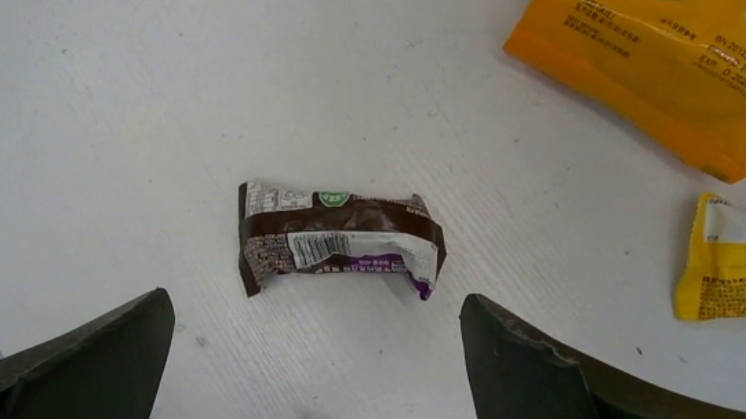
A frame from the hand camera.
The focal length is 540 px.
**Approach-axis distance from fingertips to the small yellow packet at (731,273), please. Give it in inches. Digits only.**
2.9

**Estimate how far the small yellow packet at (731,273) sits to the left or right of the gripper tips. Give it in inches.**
7.8 to the right

